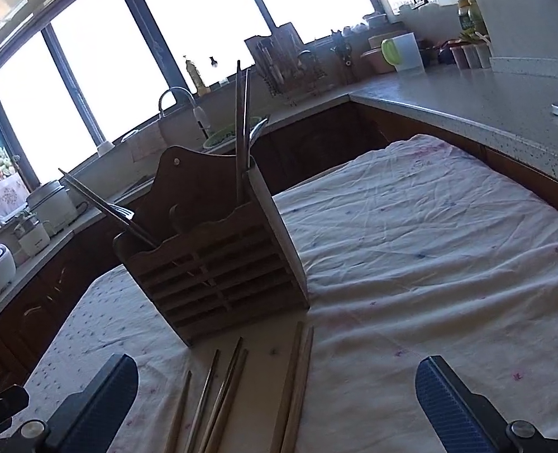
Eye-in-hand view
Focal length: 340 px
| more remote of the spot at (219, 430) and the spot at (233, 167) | spot at (233, 167) |
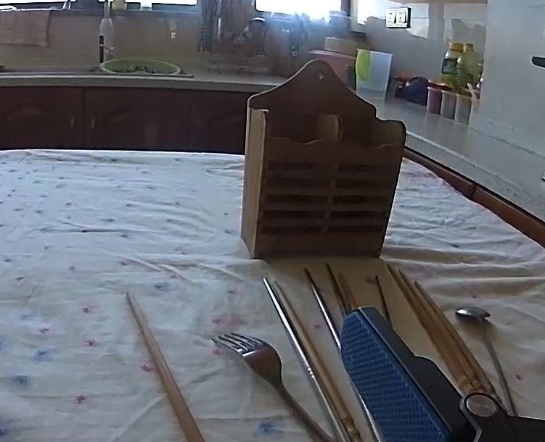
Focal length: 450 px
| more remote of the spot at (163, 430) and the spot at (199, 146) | spot at (199, 146) |
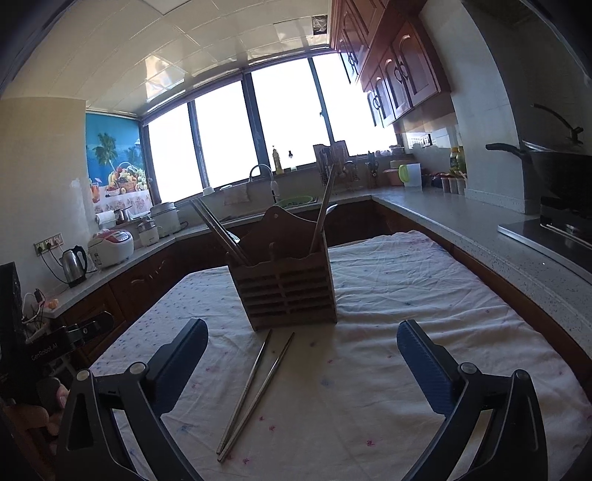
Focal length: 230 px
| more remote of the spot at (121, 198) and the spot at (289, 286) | spot at (121, 198) |
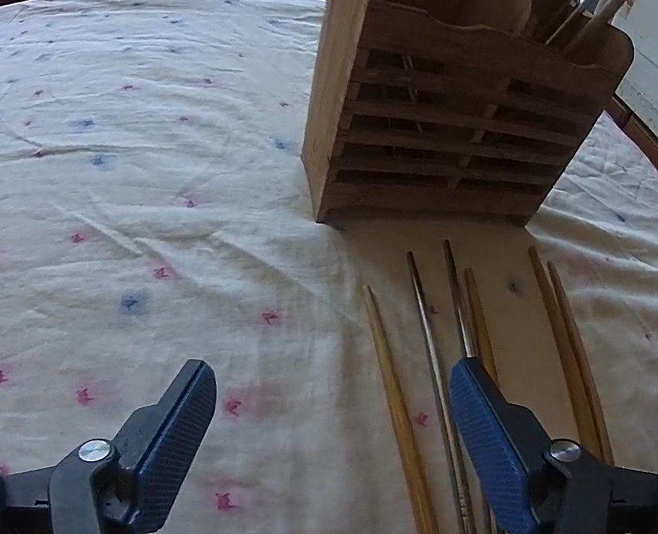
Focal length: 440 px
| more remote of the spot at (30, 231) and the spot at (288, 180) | spot at (288, 180) |
